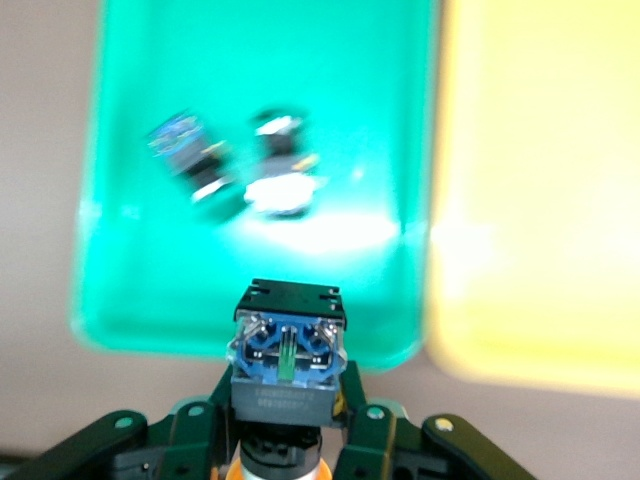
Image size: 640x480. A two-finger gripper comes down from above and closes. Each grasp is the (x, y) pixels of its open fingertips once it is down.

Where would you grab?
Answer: [[251, 163], [328, 163]]

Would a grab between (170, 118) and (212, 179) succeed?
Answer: No

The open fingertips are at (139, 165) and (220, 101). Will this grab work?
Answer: Yes

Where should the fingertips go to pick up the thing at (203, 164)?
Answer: [[176, 187], [233, 138]]

